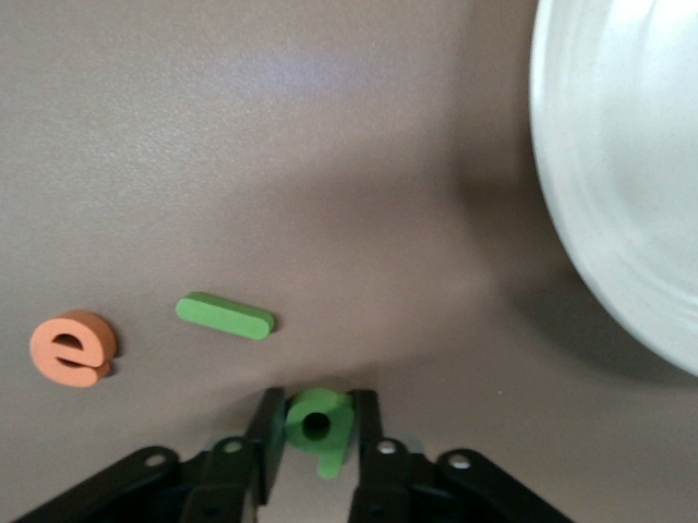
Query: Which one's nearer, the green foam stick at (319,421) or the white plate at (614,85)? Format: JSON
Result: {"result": "white plate"}
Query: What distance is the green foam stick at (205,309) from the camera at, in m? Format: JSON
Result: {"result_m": 0.14}
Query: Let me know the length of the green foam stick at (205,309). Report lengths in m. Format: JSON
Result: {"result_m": 0.03}
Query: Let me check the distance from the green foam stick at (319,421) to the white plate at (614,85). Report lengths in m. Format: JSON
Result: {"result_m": 0.15}
